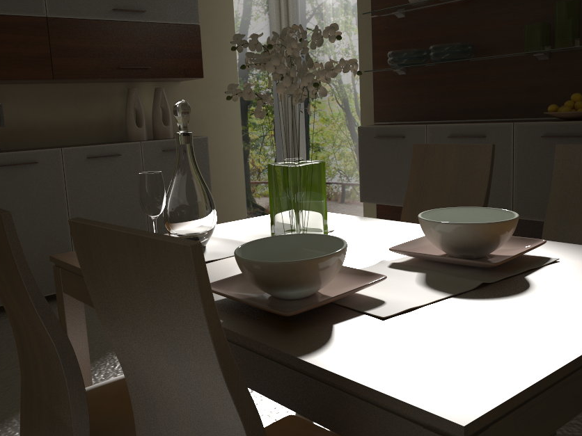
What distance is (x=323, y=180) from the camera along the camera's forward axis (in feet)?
5.29

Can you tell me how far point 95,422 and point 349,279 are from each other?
2.25 ft

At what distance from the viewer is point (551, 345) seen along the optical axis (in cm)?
98

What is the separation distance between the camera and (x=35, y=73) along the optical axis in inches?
152

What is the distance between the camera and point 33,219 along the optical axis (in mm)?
3945

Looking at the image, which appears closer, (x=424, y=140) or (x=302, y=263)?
(x=302, y=263)

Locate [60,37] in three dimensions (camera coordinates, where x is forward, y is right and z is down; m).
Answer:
(3.95, -1.50, -1.17)

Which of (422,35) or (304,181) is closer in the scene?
(304,181)

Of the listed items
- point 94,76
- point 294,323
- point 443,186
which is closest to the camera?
point 294,323

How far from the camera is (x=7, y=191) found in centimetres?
382

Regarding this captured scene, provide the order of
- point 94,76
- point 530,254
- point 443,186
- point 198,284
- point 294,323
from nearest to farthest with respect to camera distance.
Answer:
1. point 198,284
2. point 294,323
3. point 530,254
4. point 443,186
5. point 94,76

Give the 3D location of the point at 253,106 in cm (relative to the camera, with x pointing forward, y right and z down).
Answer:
(559, -34, -102)

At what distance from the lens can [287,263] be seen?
45.5 inches

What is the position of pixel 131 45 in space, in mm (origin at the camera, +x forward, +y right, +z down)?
(4268, -1117, -1207)

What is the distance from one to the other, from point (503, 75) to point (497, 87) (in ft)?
0.29

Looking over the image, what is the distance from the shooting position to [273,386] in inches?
41.1

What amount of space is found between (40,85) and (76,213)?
3.10ft

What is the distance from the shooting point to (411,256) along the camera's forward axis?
157cm

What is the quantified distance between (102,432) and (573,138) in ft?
9.68

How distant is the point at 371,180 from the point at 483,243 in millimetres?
3138

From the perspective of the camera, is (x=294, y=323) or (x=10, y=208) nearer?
(x=294, y=323)

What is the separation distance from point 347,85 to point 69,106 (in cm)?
227

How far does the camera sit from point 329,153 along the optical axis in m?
5.55
